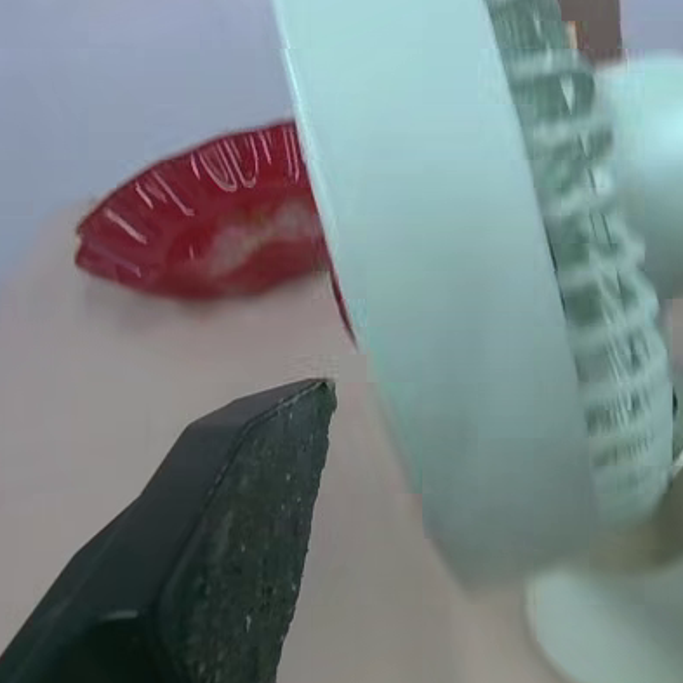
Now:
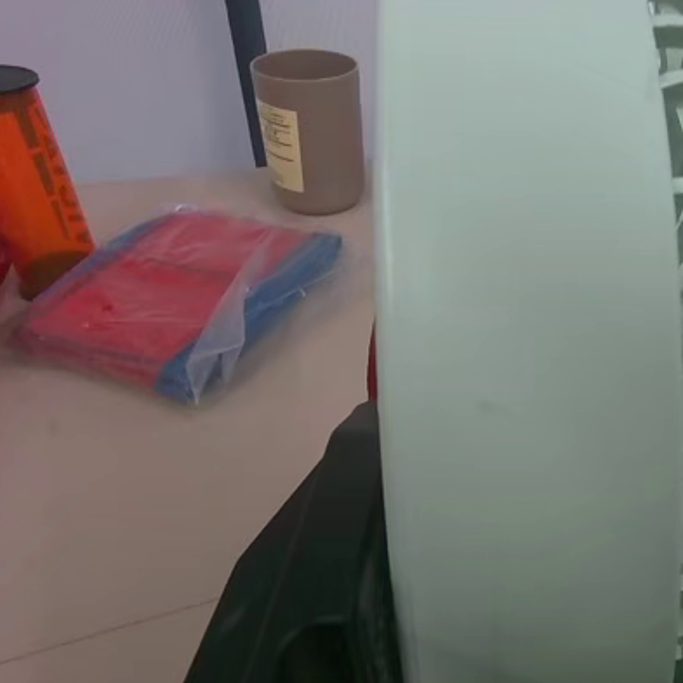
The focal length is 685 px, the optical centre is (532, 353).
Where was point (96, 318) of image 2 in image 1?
hidden
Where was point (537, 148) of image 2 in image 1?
out of view
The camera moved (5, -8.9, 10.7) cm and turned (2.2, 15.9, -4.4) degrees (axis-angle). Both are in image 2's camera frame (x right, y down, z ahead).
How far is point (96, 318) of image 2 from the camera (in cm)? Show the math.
In image 1: hidden, so can't triangulate
Depth by eye ≈ 33.8 cm
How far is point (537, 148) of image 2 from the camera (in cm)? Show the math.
In image 1: out of view, so can't triangulate
Depth by eye ≈ 5.9 cm
